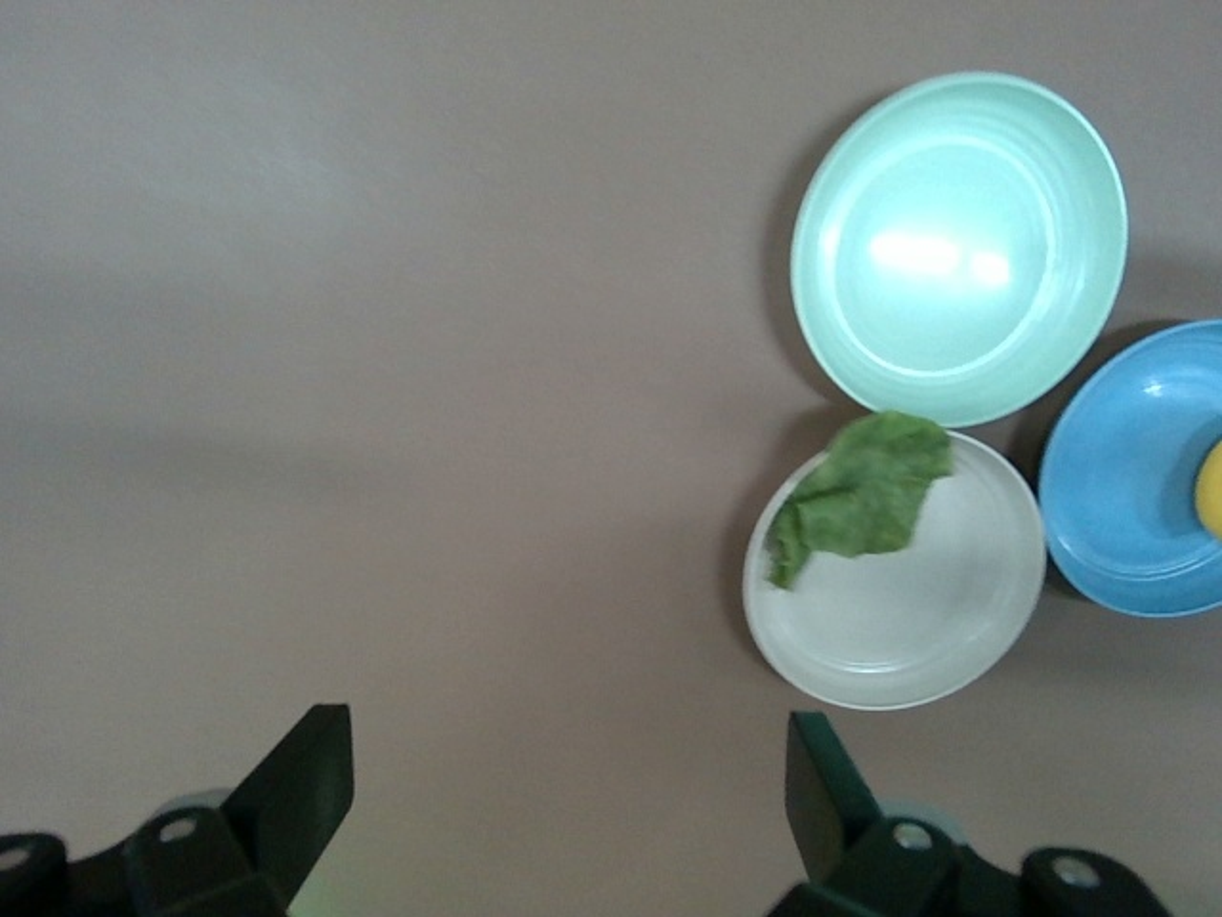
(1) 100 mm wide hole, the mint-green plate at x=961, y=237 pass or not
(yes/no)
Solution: No.
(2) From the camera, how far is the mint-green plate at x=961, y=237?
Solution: I'd say 44.3 cm.
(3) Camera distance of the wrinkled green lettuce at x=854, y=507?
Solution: 46.5 cm from the camera.
